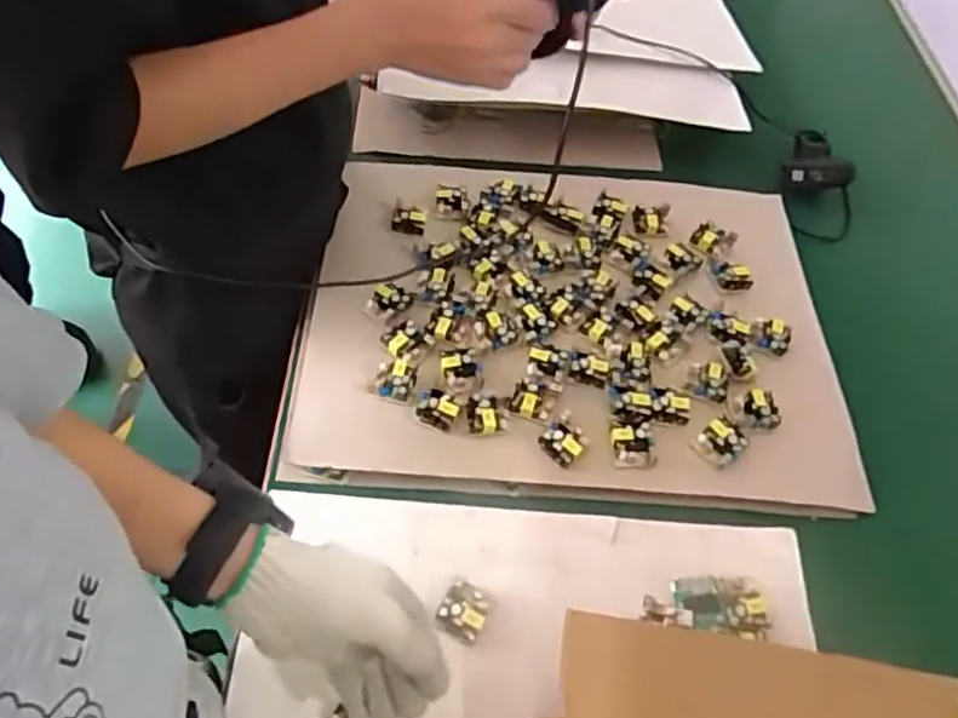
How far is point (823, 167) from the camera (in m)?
0.825
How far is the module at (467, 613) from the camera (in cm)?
54.1
